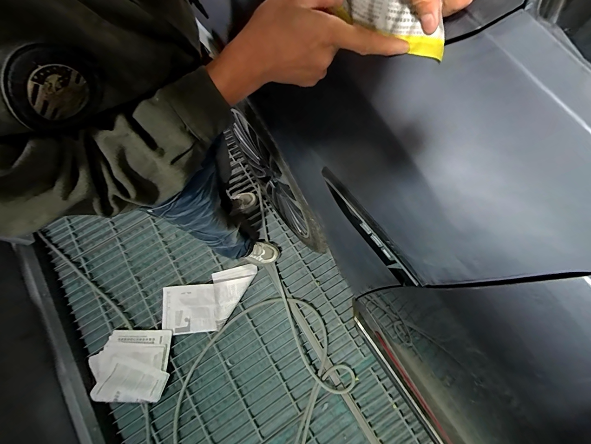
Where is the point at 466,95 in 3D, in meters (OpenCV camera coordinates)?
(0.155, -0.115, 0.244)

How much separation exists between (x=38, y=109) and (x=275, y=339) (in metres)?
1.128

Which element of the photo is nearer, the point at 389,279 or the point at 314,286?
the point at 389,279

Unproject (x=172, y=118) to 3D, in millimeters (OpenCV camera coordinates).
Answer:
(-128, -107, 278)

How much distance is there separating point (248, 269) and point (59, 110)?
1.058 metres

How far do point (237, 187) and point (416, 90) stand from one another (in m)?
1.178

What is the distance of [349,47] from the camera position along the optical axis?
263 mm

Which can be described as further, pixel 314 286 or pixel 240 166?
pixel 240 166

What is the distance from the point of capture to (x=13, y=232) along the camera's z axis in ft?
0.842

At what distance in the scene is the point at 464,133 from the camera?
255 millimetres

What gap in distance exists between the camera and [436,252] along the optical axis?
0.316m

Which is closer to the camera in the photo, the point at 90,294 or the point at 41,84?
the point at 41,84

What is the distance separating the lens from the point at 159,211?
52.2cm

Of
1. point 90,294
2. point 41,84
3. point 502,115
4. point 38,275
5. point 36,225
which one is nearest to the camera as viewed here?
point 41,84

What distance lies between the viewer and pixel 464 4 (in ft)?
0.682

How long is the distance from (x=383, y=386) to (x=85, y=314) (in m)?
1.266

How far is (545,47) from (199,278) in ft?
4.165

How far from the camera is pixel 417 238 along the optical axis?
33.0 cm

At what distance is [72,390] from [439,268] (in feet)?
3.962

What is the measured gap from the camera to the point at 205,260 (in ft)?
4.068

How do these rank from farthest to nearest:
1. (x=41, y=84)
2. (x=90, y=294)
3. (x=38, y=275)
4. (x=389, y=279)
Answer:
(x=90, y=294)
(x=38, y=275)
(x=389, y=279)
(x=41, y=84)

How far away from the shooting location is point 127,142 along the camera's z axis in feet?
0.889

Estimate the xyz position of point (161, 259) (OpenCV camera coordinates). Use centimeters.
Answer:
(-62.3, 17.2, 124.9)
